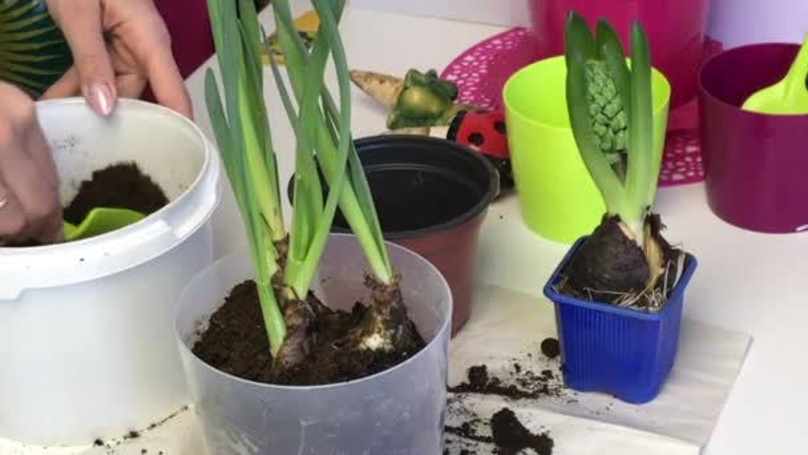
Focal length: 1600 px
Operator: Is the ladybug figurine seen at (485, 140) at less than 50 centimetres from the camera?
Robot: no
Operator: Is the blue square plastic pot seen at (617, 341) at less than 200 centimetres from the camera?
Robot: yes
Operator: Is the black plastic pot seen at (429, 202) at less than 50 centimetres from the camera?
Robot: no
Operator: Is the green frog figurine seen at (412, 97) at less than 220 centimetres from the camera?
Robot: yes
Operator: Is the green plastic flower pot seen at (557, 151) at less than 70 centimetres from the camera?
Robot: no
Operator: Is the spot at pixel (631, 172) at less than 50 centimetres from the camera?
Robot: no
